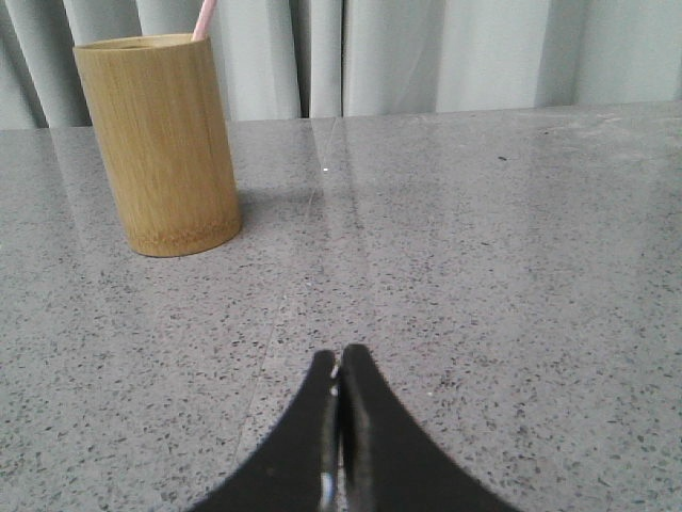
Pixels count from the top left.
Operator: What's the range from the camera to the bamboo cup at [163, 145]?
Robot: 30.7 centimetres
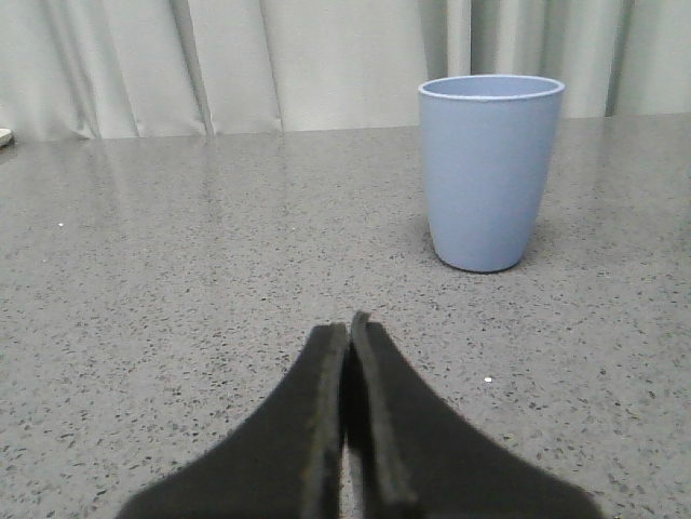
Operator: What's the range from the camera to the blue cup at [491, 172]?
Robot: 27.9 centimetres
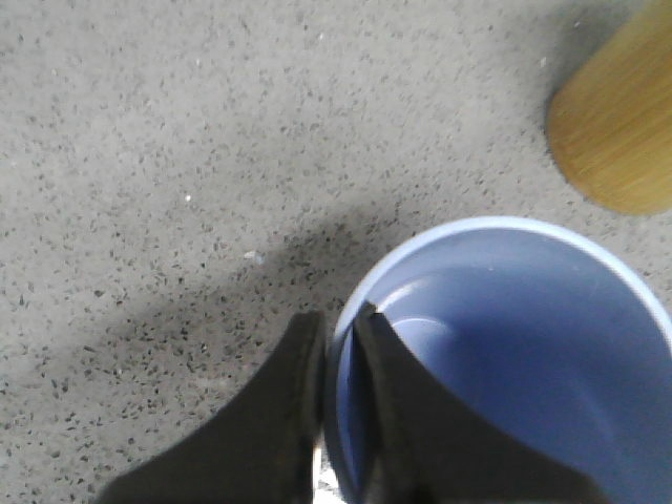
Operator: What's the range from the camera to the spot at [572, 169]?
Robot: 24.2 centimetres
